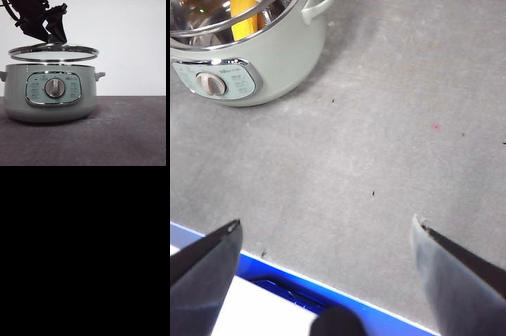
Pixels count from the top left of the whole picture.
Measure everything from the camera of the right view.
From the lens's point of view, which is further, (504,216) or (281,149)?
(281,149)

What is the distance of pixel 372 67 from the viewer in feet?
1.647

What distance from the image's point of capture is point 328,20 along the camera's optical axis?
55.9 centimetres

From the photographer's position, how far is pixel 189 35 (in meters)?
0.397

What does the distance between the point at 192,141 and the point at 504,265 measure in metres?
0.458

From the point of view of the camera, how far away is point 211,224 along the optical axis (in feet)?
1.404

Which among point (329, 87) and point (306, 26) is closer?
point (306, 26)

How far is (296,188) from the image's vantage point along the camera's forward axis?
0.434 m

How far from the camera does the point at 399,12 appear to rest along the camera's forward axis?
543 mm

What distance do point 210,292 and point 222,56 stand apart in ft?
1.157

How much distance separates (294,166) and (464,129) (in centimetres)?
24.0

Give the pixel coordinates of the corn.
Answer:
(245, 29)

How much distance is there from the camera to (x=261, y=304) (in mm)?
381

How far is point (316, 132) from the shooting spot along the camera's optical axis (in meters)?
0.468

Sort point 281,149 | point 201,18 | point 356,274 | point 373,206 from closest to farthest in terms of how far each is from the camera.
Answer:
point 356,274 < point 373,206 < point 281,149 < point 201,18

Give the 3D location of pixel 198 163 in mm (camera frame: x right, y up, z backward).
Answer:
(-210, 7, -472)

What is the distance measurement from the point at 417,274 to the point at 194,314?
319 millimetres

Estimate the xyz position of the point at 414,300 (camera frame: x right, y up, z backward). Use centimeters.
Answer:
(8.5, -14.8, -35.8)
